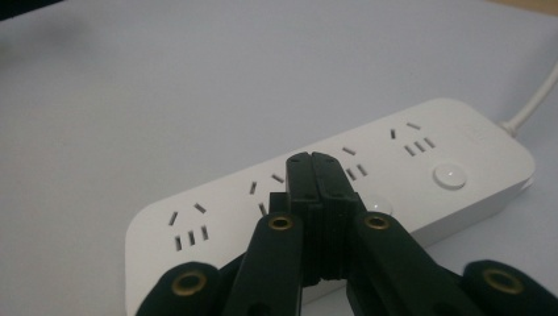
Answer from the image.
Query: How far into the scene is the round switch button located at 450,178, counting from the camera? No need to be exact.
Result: roughly 14 centimetres
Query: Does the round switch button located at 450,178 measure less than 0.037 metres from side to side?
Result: yes
